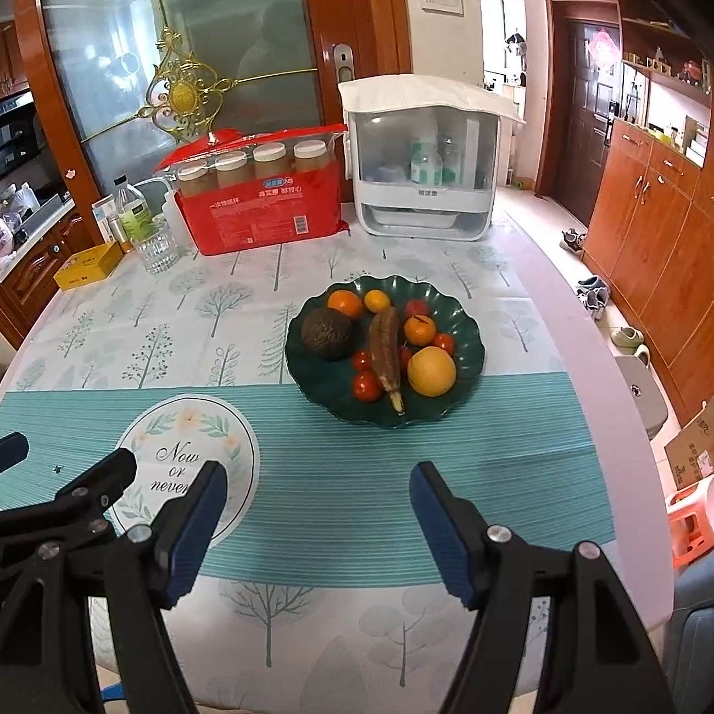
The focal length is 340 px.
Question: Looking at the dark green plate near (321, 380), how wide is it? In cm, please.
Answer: ~23.7 cm.

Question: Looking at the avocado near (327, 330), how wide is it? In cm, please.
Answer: ~6.0 cm.

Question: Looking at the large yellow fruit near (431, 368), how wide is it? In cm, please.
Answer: ~5.2 cm.

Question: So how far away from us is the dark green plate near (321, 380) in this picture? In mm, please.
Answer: ~385 mm.

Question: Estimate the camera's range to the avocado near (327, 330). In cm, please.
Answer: ~36.9 cm.

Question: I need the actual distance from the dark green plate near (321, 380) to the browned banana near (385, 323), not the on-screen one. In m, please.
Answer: ~0.097 m.

